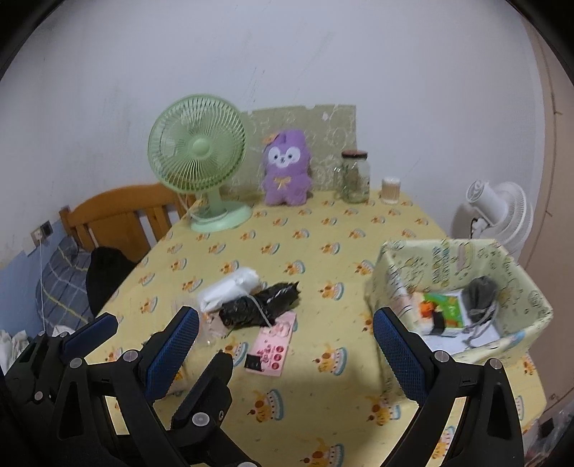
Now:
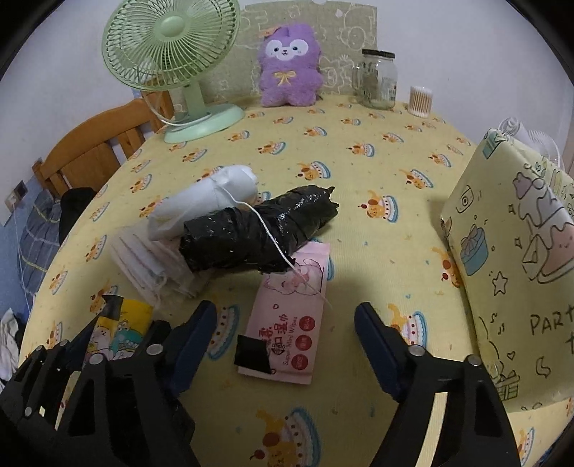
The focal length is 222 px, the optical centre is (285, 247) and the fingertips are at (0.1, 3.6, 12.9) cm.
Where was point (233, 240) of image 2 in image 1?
[246, 312]
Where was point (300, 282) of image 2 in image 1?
[278, 331]
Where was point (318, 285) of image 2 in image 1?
[287, 332]
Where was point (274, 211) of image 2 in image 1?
[265, 297]
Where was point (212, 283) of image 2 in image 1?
[234, 331]
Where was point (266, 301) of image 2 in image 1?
[261, 339]
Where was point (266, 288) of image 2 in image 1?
[261, 333]
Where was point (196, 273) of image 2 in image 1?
[226, 326]
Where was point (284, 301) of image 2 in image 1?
[270, 339]
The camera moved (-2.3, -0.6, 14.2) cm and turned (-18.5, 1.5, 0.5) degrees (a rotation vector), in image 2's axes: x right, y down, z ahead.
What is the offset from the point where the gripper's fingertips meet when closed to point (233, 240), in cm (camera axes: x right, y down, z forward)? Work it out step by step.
In image 1: (246, 312)
Lens distortion: too large to triangulate
Depth by eye ≈ 11.4 cm
Right of the camera = (x - centre x) · depth / focal length = (233 - 285) · 11.4 / 222 = -2.7 cm
Down from the camera = (y - centre y) · depth / focal length = (240 - 247) · 11.4 / 222 = -0.4 cm
From the fingertips = (right, down, depth) - fingertips = (-2.7, -0.4, 11.4) - (0.1, 3.6, 12.9) = (-2.8, -4.0, -1.5) cm
Between the fingers? no
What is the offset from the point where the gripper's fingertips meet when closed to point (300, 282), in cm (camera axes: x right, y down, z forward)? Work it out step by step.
In image 1: (278, 331)
Lens distortion: small
Without the rotation = (278, 331) rotated by (18.5, -1.5, -0.5) degrees = (273, 256)
Shift in x = 273 - 300 = -27 px
Pixels from centre = 273 - 285 = -12 px
Depth = (focal length · move right - pixels from centre · move ahead) / shift = (222 · (-2.3) - (-12) · 14.2) / (-27) = (-510.6 - (-170.4)) / (-27) = -340.2 / (-27) = 12.6 cm
Right of the camera = (x - centre x) · depth / focal length = (300 - 285) · 12.6 / 222 = 0.9 cm
Down from the camera = (y - centre y) · depth / focal length = (282 - 247) · 12.6 / 222 = 2.0 cm
From the fingertips = (right, down, depth) - fingertips = (0.9, 2.0, 12.6) - (0.1, 3.6, 12.9) = (0.8, -1.6, -0.3) cm
Between the fingers? maybe
